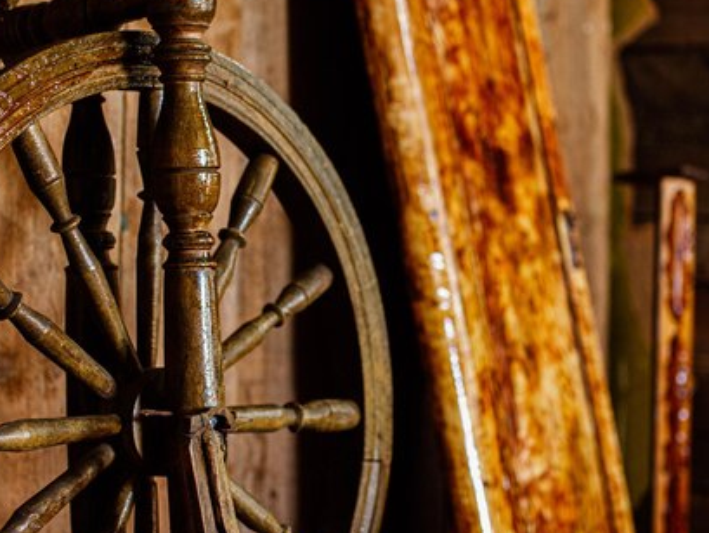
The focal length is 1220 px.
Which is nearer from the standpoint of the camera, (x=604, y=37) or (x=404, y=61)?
(x=404, y=61)

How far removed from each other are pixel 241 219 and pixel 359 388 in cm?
27

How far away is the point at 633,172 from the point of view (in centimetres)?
234

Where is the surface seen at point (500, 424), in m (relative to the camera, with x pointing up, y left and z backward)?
(-0.23, -0.22, -1.80)

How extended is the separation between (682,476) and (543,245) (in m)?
0.59

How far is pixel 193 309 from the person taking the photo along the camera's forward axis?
1.15 m

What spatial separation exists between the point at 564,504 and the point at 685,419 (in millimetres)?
499

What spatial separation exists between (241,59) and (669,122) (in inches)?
54.7

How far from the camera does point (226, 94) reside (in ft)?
4.09

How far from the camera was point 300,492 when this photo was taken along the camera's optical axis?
1.91 metres

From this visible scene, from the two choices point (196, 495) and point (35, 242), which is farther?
point (35, 242)

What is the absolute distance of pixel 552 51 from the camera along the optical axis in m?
2.60

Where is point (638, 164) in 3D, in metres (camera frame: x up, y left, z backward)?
(0.24, -0.67, -2.86)

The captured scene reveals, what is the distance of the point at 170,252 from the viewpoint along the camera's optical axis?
1160 mm

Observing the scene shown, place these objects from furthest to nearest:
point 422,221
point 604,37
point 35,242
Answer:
point 604,37
point 422,221
point 35,242

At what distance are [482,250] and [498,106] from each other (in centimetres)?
28

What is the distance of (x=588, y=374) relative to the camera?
2.11 meters

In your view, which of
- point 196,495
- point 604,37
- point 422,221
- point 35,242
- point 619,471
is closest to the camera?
point 196,495

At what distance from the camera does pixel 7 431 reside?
108cm

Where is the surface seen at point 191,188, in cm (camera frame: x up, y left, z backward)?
(7, 15, -113)

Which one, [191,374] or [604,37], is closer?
[191,374]

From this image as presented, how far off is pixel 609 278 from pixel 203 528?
1.92 meters

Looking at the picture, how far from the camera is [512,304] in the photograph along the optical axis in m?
1.91
